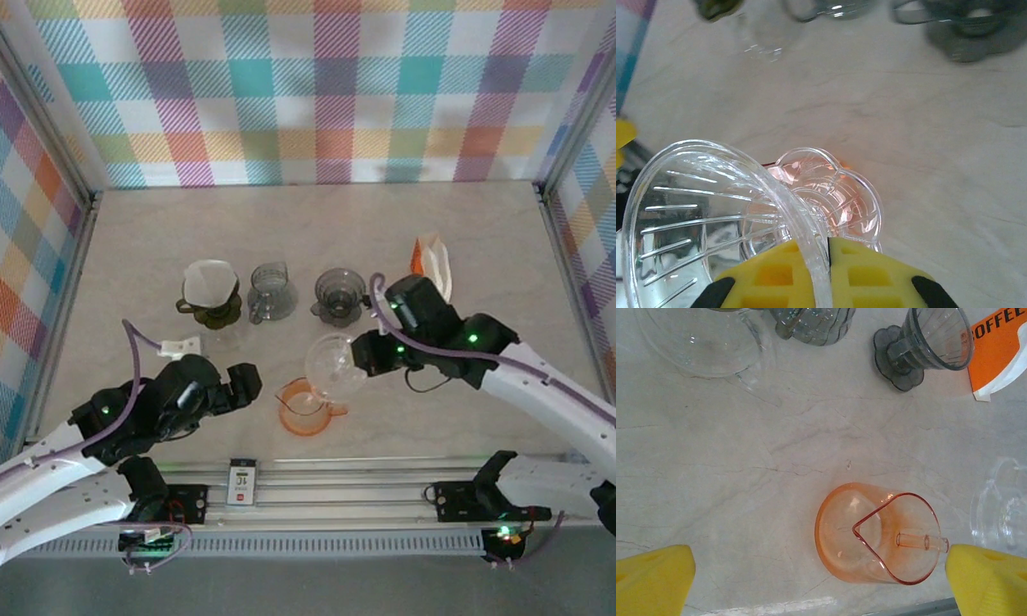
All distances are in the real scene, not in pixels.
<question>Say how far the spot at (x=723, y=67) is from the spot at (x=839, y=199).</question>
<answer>301 millimeters</answer>
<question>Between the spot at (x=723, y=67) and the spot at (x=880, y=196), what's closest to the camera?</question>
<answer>the spot at (x=880, y=196)</answer>
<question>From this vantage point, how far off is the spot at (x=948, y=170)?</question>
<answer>241 millimeters</answer>
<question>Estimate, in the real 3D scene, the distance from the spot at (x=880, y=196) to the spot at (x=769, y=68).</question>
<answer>234 millimeters</answer>
